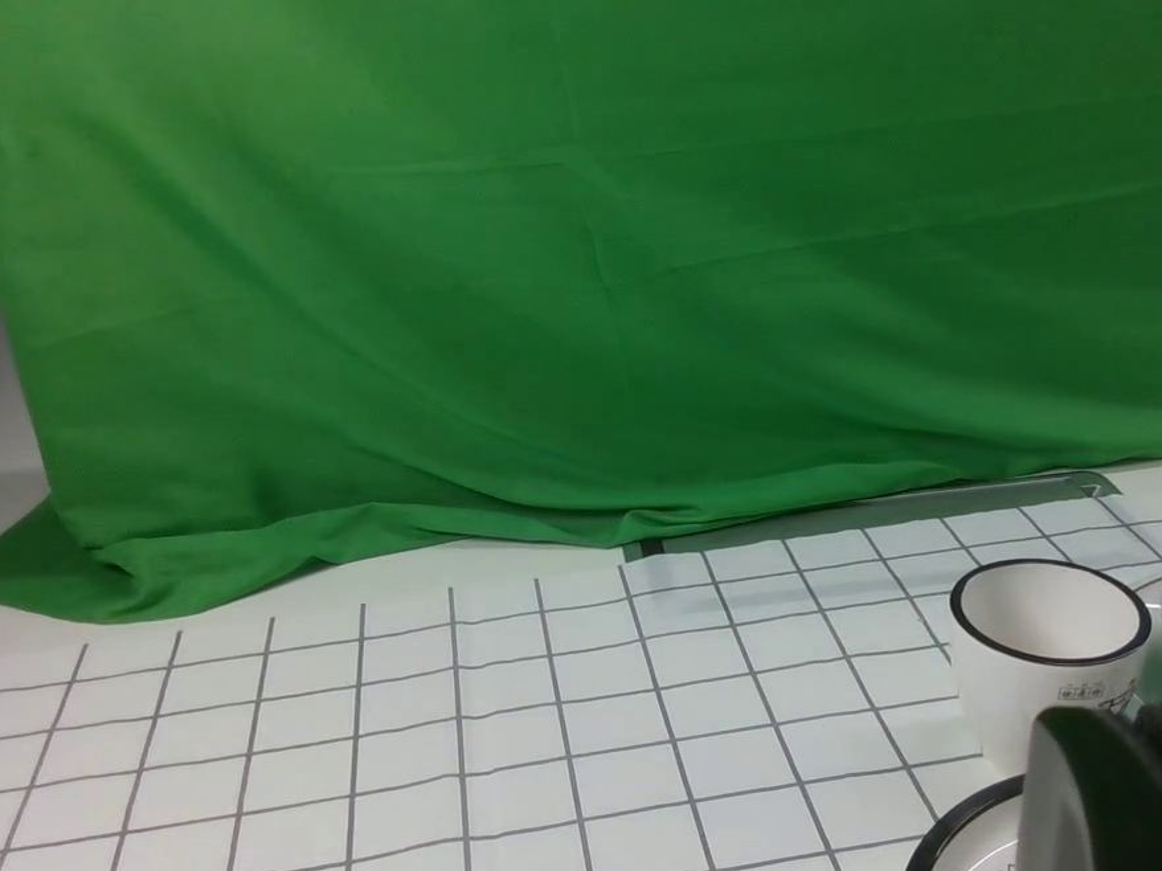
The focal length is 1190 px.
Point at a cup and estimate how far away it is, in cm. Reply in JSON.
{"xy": [1070, 606], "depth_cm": 51.2}
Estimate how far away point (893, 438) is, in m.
0.72
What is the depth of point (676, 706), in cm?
56.2
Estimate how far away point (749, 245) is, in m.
0.66
